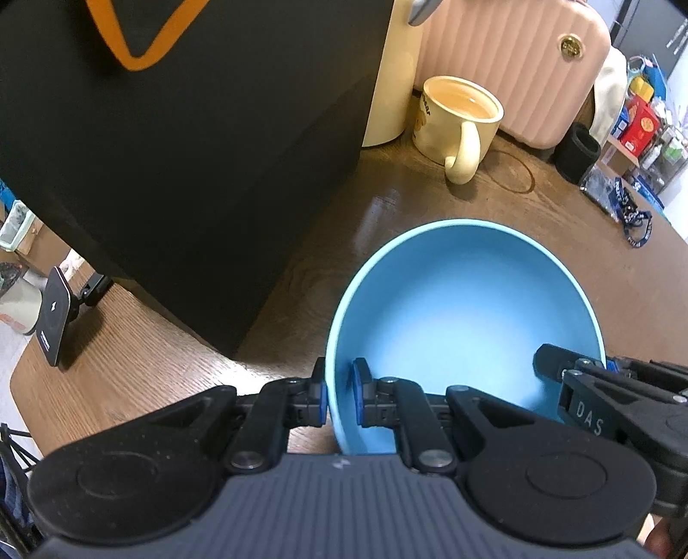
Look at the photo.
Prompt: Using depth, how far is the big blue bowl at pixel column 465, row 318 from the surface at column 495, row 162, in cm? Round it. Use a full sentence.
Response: In the real scene, the big blue bowl at pixel column 465, row 318 and the surface at column 495, row 162 are separated by 27 centimetres, point to point.

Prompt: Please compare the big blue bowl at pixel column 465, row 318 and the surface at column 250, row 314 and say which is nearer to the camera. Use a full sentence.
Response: Between the surface at column 250, row 314 and the big blue bowl at pixel column 465, row 318, the nearer to the camera turns out to be the big blue bowl at pixel column 465, row 318.

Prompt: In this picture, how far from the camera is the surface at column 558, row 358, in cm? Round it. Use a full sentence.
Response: The distance from the camera to the surface at column 558, row 358 is 15 centimetres.

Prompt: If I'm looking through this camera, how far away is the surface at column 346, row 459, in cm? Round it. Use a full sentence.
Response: The estimated depth of the surface at column 346, row 459 from the camera is 6 centimetres.

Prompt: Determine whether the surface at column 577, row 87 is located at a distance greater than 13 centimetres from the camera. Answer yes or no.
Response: yes

